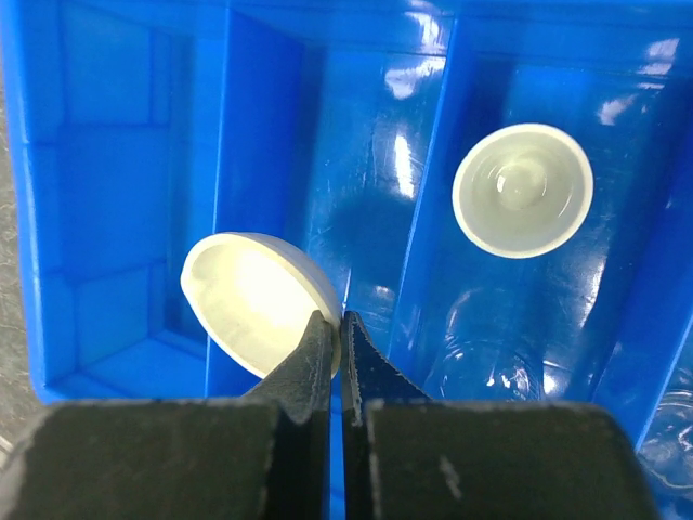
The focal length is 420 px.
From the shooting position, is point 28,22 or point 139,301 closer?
point 28,22

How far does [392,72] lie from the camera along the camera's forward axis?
0.617ft

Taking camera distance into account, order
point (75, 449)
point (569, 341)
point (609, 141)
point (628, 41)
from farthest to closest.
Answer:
point (569, 341) → point (609, 141) → point (628, 41) → point (75, 449)

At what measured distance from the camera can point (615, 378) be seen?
163 millimetres

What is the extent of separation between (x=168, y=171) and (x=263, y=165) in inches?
3.16

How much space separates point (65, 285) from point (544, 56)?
9.02 inches

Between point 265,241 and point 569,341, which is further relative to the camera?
point 569,341

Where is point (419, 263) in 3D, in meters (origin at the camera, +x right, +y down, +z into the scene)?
(0.029, 0.001, 0.164)

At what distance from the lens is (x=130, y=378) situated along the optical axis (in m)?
0.229

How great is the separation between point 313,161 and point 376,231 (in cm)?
4.7

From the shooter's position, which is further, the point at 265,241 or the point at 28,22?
the point at 28,22

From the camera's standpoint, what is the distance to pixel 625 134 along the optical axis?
161 mm

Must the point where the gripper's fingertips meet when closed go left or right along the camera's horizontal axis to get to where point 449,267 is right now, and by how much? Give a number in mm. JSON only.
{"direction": "right", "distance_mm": 52}

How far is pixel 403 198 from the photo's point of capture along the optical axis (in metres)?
0.200

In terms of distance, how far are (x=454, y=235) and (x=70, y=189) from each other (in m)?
0.177

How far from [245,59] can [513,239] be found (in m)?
0.122

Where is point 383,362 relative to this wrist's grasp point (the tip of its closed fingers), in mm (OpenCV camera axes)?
(11, 2, -52)

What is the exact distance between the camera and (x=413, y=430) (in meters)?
0.033

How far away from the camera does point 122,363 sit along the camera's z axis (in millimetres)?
238

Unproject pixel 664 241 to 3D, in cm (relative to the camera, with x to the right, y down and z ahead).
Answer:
(11.4, -0.7, 14.9)

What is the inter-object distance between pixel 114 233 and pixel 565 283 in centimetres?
21.8

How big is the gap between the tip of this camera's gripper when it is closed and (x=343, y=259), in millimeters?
74

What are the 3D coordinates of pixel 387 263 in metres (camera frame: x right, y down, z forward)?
(0.021, 0.001, 0.211)

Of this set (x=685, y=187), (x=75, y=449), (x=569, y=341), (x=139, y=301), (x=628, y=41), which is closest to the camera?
(x=75, y=449)

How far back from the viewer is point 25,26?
161 millimetres

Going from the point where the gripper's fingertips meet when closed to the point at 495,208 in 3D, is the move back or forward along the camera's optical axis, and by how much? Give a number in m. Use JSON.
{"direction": "forward", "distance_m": 0.021}

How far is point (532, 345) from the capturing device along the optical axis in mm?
193
